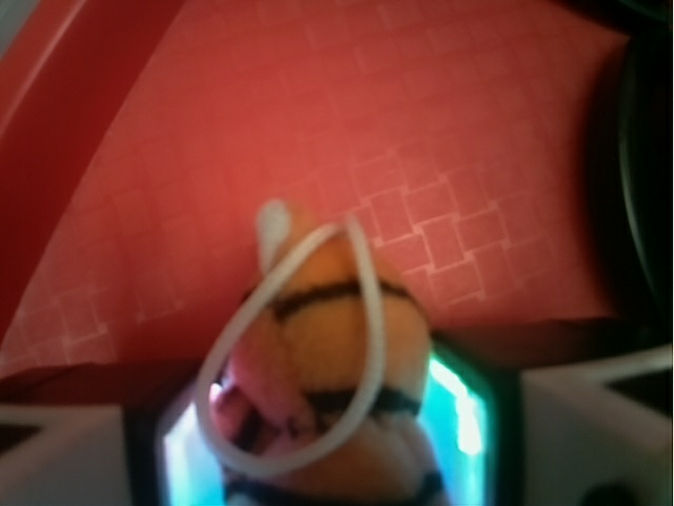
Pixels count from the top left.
[request] Compute the depth of pixel (572, 217) in camera coordinates. (in millimeters)
[reply] 70 millimetres.
[request] distance from camera to pixel (541, 75), in millimeters?
[reply] 71 millimetres.
[request] Using depth, how far is pixel (361, 169) from pixel (66, 318), in millimeters?
[reply] 65 millimetres.
[request] how far is it pixel (139, 66) to pixel (153, 185)
(in millimeters)
[reply] 24 millimetres.
